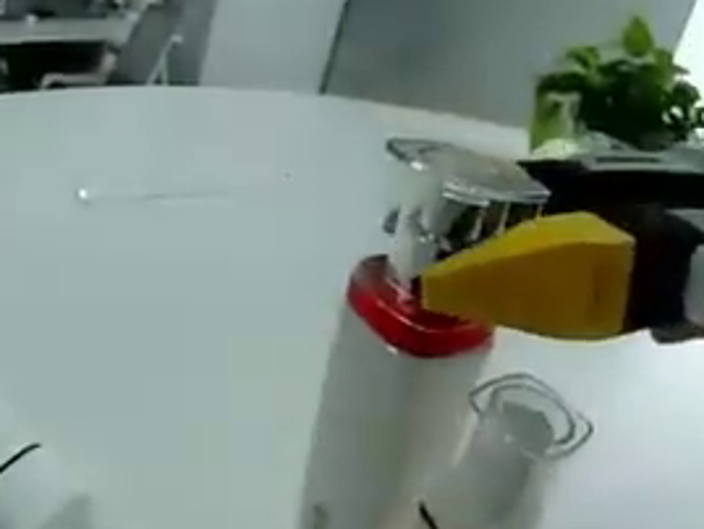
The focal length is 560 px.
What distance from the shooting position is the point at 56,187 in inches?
19.64

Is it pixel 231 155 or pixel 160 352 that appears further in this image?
pixel 231 155

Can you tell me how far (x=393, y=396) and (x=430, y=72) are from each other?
11.009ft

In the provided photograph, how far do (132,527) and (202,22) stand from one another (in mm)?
2892

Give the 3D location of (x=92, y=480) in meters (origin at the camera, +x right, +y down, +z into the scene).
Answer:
(-0.119, 0.087, 0.214)

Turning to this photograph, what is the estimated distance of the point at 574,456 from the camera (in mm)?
296

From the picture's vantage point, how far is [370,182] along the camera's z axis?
0.706 m

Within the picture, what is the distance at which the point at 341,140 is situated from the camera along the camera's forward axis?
0.895 meters

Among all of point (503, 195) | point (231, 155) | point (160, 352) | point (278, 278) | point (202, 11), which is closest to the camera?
point (503, 195)

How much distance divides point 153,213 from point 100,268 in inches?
4.42

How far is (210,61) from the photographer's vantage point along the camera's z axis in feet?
8.801

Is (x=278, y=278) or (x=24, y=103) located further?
(x=24, y=103)

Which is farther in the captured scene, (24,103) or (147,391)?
(24,103)

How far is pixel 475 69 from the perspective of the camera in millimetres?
3000

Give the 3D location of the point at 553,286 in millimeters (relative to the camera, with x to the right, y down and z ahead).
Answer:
(45, 4, 118)

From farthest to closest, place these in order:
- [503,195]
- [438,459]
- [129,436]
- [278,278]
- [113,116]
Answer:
1. [113,116]
2. [278,278]
3. [129,436]
4. [438,459]
5. [503,195]

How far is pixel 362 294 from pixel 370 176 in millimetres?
586

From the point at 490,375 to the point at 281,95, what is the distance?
3.160ft

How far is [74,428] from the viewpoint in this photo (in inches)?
9.41

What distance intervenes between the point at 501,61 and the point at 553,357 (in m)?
2.808

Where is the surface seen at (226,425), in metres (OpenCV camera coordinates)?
(-0.064, 0.077, 0.265)

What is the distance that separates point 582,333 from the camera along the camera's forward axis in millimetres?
121

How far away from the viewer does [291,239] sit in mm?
486
